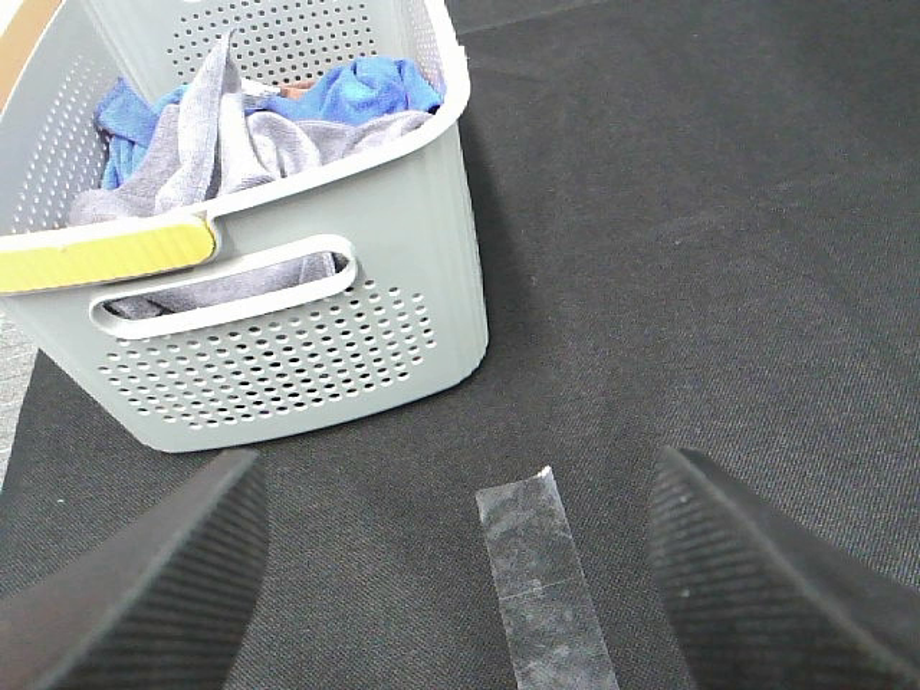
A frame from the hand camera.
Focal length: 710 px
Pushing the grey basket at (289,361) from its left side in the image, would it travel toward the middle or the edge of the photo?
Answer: the middle
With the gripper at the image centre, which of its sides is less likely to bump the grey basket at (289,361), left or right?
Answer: right
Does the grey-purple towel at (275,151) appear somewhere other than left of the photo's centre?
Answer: no
